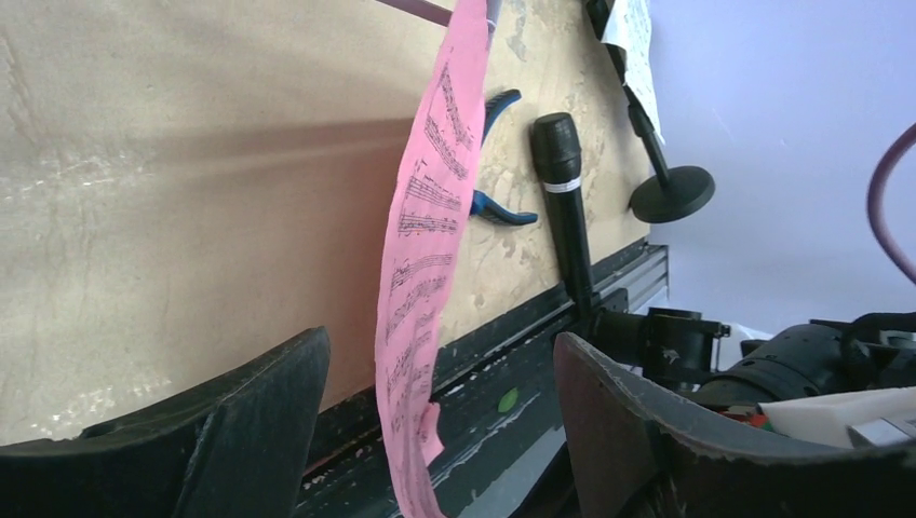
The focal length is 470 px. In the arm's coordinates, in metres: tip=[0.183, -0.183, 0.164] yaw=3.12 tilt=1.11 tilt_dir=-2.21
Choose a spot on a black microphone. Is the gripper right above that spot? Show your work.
Black microphone: pixel (567, 205)
Spot straight below the gripper: (227, 300)
Offset right in the image ≈ 0.318 m
Offset up in the image ≈ 0.075 m
Image right, in the arm's axes = (cos(yaw), sin(yaw)) = (cos(3.12), sin(3.12)) = (-1.000, 0.022)
Image up, in the arm's axes = (-sin(yaw), cos(yaw)) = (-0.022, -1.000)
Move = offset right × image right + offset up × image up = 0.318 × (-1.000, 0.022) + 0.075 × (-0.022, -1.000) = (-0.320, -0.068) m
Goal = tip + move = (0.183, -0.183) + (-0.320, -0.068) = (-0.137, -0.251) m
Distance to move = √((-0.320)² + (-0.068)²) = 0.327 m
Lined up (within 0.02 m)? 0.327 ≥ 0.02, so no
